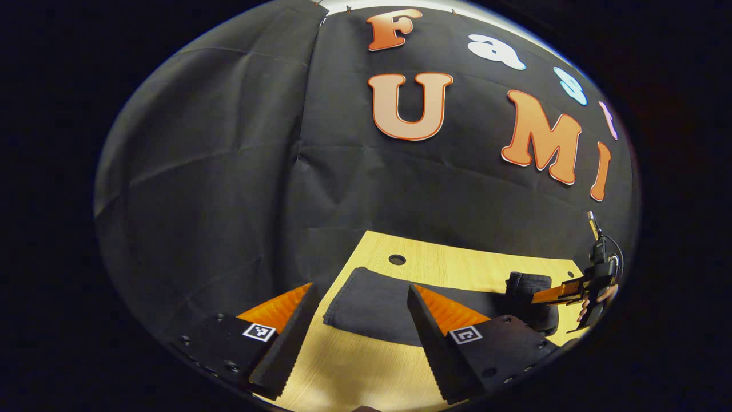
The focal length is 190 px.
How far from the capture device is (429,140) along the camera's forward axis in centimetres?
56.5

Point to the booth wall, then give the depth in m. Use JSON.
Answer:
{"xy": [229, 171], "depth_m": 0.413}

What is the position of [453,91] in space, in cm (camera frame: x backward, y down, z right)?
(-44.2, -44.8, 29.6)

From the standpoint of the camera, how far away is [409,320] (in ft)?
1.05

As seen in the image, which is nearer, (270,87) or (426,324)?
(426,324)

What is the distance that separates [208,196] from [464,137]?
80.7 centimetres

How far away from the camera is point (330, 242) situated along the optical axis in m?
0.83

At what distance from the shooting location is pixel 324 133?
2.135 ft

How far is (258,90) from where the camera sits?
0.40 m

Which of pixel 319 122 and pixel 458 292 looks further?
pixel 319 122

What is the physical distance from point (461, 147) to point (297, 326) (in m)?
0.65

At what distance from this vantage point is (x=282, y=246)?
710 mm

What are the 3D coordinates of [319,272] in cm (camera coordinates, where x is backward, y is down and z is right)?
(-84.1, 36.0, -23.1)

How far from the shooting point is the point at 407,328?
29.9 cm

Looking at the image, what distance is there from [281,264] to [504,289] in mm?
864

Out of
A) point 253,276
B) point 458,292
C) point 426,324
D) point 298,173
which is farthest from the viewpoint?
point 298,173

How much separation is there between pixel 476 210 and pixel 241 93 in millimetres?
910

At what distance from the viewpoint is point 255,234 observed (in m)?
0.54
